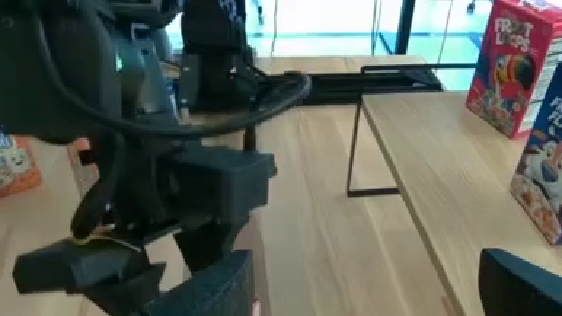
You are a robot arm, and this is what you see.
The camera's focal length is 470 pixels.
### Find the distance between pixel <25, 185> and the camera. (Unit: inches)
It's roughly 24.3 in from the lens.

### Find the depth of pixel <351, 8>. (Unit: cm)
About 341.4 cm from the camera.

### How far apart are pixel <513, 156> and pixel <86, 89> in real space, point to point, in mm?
It comes to 378 mm.

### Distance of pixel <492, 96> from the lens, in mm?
470 mm from the camera.

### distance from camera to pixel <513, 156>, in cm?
It's about 43.6 cm away.

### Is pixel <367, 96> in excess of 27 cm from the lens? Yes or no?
Yes

